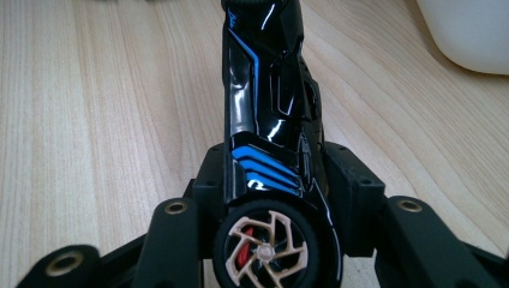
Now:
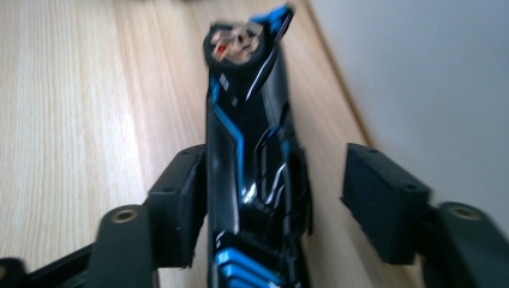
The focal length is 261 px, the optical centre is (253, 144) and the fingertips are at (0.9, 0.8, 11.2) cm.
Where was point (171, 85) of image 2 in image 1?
[130, 86]
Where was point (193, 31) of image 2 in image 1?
[157, 31]
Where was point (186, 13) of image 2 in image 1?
[150, 13]
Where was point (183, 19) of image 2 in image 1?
[146, 19]
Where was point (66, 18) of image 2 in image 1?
[21, 21]
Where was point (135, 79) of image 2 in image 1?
[92, 82]
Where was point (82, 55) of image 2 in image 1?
[35, 59]
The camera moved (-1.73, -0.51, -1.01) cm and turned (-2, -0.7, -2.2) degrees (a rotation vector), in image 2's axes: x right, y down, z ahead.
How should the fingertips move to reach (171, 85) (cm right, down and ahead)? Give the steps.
Same point in image 1: (130, 86)
Lens distortion: small
Without the rotation = (130, 86) rotated by (2, 0.7, 2.2) degrees = (135, 72)
Shift in x = 135 − 171 = -36 px
Pixels from centre = 135 − 253 = -118 px
Depth = (focal length × move right − pixels from centre × move ahead) / shift = (261 × (-1.73) − (-118) × (-1.01)) / (-36) = (-451.53 − 119.18) / (-36) = -570.71 / (-36) = 15.9 cm
Right of the camera = (x − centre x) × depth / focal length = (171 − 253) × 15.9 / 261 = -5.0 cm
Down from the camera = (y − centre y) × depth / focal length = (85 − 144) × 15.9 / 261 = -3.6 cm
Offset = (right, down, depth) − fingertips = (-5.0, -3.6, 15.9) − (0.9, 0.8, 11.2) = (-5.9, -4.4, 4.7) cm
Between the fingers? no
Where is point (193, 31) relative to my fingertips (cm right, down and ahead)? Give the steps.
Same point in image 1: (157, 31)
Lens distortion: small
Without the rotation = (157, 31) rotated by (2, 0.7, 2.2) degrees = (164, 17)
Shift in x = 164 − 193 = -29 px
Pixels from centre = 164 − 253 = -89 px
Depth = (focal length × move right − pixels from centre × move ahead) / shift = (261 × (-1.73) − (-89) × (-1.01)) / (-29) = (-451.53 − 89.89) / (-29) = -541.42 / (-29) = 18.7 cm
Right of the camera = (x − centre x) × depth / focal length = (193 − 253) × 18.7 / 261 = -4.3 cm
Down from the camera = (y − centre y) × depth / focal length = (31 − 144) × 18.7 / 261 = -8.1 cm
Offset = (right, down, depth) − fingertips = (-4.3, -8.1, 18.7) − (0.9, 0.8, 11.2) = (-5.2, -8.9, 7.5) cm
Between the fingers? no
